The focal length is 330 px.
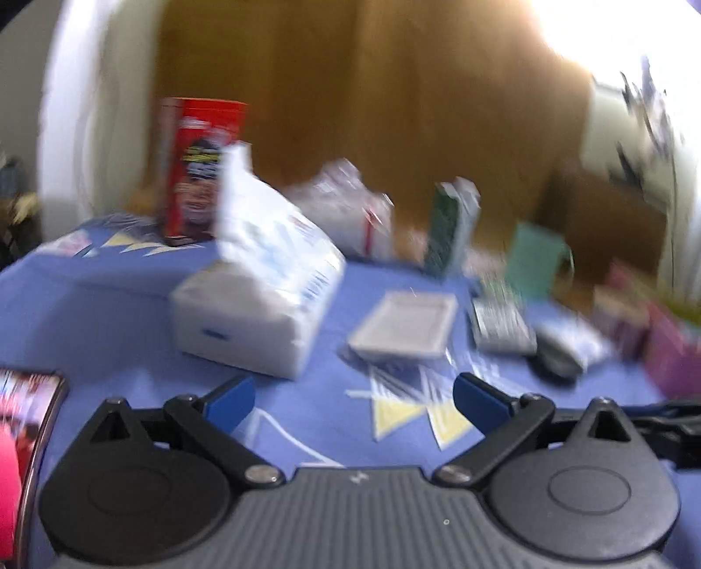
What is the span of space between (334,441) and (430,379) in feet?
0.29

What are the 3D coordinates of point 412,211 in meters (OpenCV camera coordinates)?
(0.084, -0.136, 0.490)

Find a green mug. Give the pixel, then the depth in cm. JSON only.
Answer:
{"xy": [534, 262], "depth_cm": 40.9}

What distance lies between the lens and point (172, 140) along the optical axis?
0.986 ft

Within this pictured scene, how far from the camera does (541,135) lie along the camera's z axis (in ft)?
1.39

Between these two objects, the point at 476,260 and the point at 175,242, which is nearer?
the point at 175,242

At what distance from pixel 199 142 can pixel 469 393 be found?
1.210 feet

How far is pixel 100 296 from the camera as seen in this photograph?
21.8 centimetres

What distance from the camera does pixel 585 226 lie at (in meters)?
0.45

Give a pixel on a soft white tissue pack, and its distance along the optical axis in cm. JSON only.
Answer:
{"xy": [259, 298], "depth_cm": 16.8}

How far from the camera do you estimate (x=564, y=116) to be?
0.40 meters

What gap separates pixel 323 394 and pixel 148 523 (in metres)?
0.15

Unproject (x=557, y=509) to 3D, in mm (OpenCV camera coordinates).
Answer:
(37, 39, 42)

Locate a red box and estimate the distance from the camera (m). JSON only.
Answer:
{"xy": [197, 166], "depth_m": 0.326}

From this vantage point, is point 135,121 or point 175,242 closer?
point 175,242

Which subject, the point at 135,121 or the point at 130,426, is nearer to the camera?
the point at 130,426

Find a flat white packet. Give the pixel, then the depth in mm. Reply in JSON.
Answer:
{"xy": [403, 326], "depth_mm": 249}

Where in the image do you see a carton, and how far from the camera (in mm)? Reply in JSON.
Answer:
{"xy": [453, 228], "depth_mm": 393}

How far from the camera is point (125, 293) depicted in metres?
0.23

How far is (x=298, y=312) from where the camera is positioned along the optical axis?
178 mm

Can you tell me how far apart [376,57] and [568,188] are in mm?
370

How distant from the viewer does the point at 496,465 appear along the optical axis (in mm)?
61

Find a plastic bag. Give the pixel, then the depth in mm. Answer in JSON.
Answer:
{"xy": [345, 215], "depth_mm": 391}
